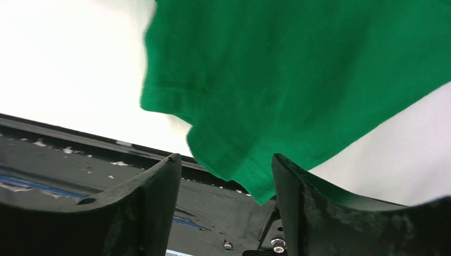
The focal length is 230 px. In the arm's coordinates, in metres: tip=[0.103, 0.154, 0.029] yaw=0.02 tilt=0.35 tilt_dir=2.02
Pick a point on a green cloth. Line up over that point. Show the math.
Green cloth: pixel (284, 74)
Going straight down, the gripper lands at: (230, 143)
Error right in the picture: about 0.032 m
Error up in the picture: about 0.049 m
Picture right, in the arm's axes = (cos(yaw), sin(yaw)) = (cos(0.02), sin(0.02)) = (1.000, 0.020)
Picture up, in the arm's axes = (-sin(yaw), cos(yaw)) = (-0.020, 1.000)
Move = error right * picture right + error up * picture up = 0.032 * (1.000, 0.020) + 0.049 * (-0.020, 1.000) = (0.031, 0.050) m
Goal = tip + move = (0.103, 0.154) + (0.031, 0.050) = (0.134, 0.204) m
Distance to move = sqrt(0.031^2 + 0.050^2) = 0.059 m
Lined up to begin with (within 0.02 m)? 0.059 >= 0.02, so no
